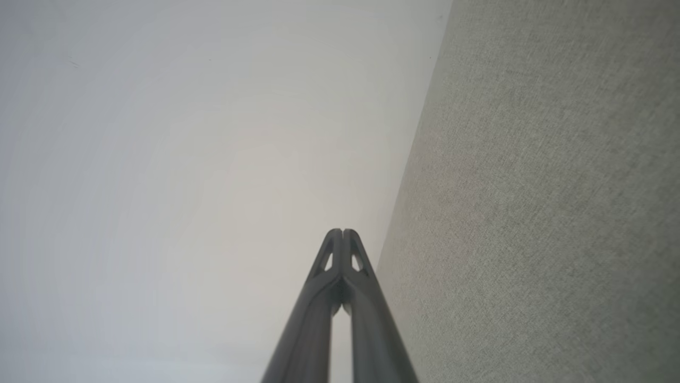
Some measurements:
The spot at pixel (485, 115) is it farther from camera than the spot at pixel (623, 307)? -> Yes
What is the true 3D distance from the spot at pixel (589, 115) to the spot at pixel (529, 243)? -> 0.080 metres
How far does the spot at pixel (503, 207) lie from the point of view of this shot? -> 0.187 metres
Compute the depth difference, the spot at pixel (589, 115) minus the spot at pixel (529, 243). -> -0.035 metres
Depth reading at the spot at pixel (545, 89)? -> 0.157 metres
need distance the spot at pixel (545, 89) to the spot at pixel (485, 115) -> 0.059 metres
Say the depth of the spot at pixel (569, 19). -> 0.142 metres
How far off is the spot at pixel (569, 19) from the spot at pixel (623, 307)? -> 0.153 metres
